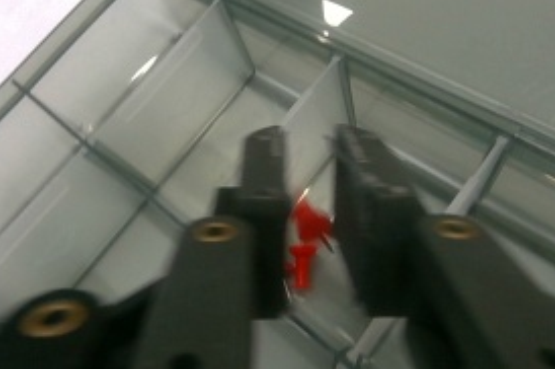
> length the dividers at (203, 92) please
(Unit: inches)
2.3 in
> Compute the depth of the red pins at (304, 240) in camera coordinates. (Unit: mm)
143 mm
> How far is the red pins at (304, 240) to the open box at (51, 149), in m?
0.112 m
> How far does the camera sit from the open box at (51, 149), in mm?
179 mm
